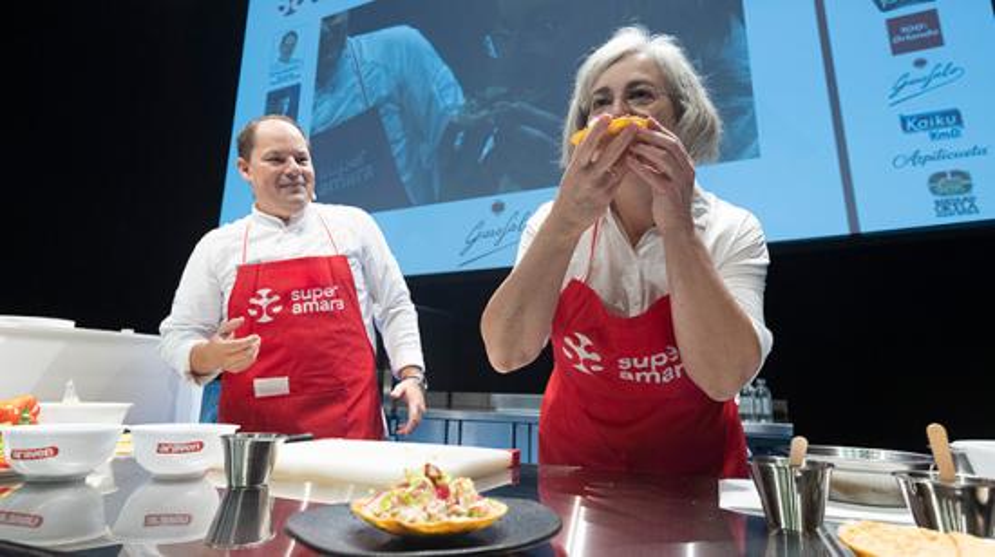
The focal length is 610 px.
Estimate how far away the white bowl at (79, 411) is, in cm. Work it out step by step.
Opposite edges: (39, 412), (128, 413)
True span ≈ 17.4 cm
Span in the image = √((128 − 39)² + (413 − 412)²) = 89 px
Distance = focal length × true span / span in the image = 610 × 17.4 / 89 = 119.3 cm
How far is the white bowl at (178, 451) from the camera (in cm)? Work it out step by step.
Opposite edges: (130, 428), (237, 428)
True span ≈ 15.1 cm
Span in the image = 237 − 130 = 107 px
Distance = focal length × true span / span in the image = 610 × 15.1 / 107 = 86.1 cm
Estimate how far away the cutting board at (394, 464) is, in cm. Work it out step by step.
Opposite edges: (275, 459), (512, 467)
True span ≈ 34.9 cm
Span in the image = √((512 − 275)² + (467 − 459)²) = 237 px
Distance = focal length × true span / span in the image = 610 × 34.9 / 237 = 89.8 cm
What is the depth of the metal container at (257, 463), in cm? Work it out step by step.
Opposite edges: (221, 438), (285, 438)
True span ≈ 8.3 cm
Span in the image = 285 − 221 = 64 px
Distance = focal length × true span / span in the image = 610 × 8.3 / 64 = 79.1 cm
